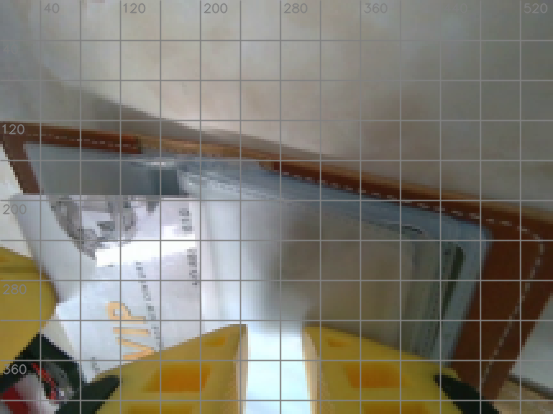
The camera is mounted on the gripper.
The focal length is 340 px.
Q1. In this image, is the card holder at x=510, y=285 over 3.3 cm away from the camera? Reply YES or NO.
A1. YES.

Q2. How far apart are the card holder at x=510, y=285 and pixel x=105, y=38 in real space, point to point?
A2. They're about 11.4 cm apart.

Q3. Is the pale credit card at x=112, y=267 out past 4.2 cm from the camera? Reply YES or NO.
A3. YES.

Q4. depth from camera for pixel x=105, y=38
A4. Close to 9.3 cm.

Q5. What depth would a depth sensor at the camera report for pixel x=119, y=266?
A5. Estimated at 9.8 cm.

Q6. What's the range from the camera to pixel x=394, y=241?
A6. Roughly 6.7 cm from the viewpoint.

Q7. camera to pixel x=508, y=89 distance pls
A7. It's 5.2 cm away.

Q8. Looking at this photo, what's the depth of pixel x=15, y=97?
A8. Its depth is about 13.5 cm.

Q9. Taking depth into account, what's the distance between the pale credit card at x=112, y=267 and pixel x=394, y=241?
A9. The distance is about 7.9 cm.

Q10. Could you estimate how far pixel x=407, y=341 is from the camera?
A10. Roughly 7.6 cm from the viewpoint.

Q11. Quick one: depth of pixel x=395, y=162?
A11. Around 6.7 cm.

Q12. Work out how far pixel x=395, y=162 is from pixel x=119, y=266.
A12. roughly 8.0 cm

